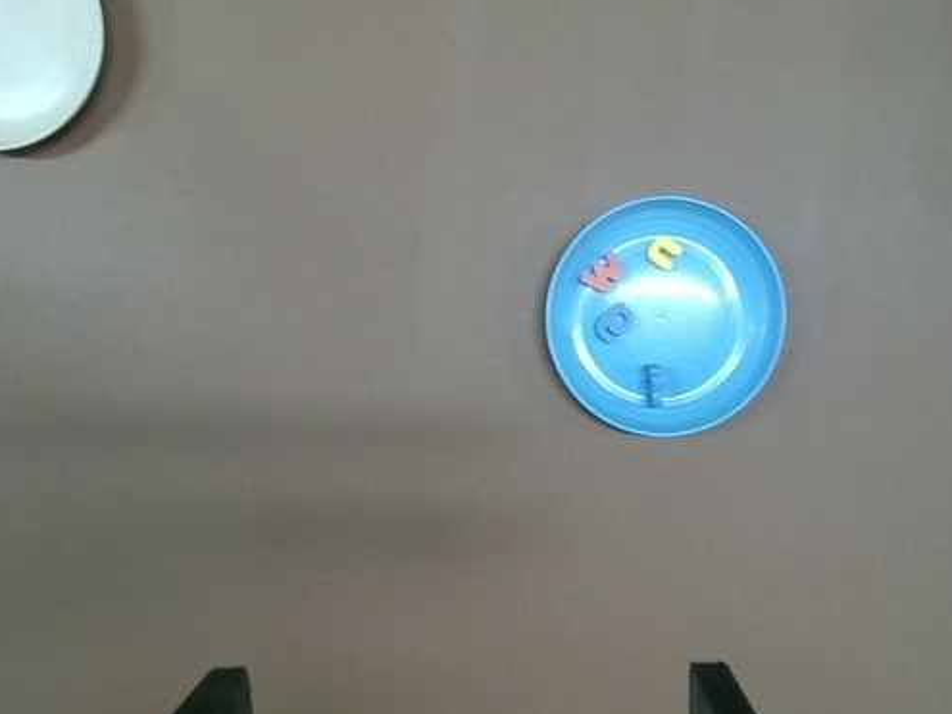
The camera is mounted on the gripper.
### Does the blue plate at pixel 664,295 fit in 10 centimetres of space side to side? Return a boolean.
false

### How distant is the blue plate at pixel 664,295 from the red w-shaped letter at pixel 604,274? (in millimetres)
approx. 54 millimetres

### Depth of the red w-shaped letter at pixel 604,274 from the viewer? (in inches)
approx. 24.7 inches

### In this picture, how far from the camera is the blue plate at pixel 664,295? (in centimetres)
approx. 63.1 centimetres

